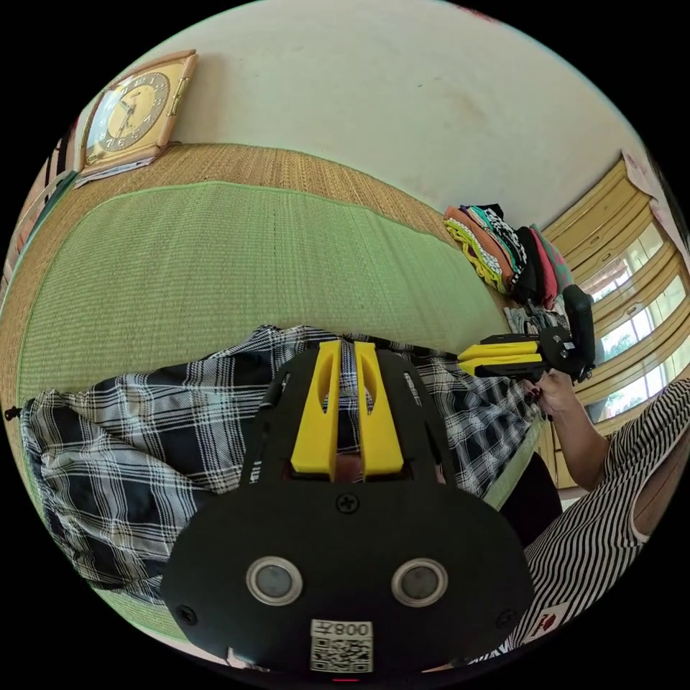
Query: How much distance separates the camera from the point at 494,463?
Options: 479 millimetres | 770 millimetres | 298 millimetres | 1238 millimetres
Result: 298 millimetres
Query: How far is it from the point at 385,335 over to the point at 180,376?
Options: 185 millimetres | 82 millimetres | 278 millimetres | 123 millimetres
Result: 278 millimetres
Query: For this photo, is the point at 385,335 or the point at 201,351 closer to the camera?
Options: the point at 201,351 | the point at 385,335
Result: the point at 201,351
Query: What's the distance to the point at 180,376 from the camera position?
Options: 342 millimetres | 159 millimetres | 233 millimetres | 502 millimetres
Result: 159 millimetres
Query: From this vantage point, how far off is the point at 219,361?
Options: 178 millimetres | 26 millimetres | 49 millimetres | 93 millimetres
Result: 178 millimetres
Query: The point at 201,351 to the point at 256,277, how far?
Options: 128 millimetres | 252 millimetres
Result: 128 millimetres
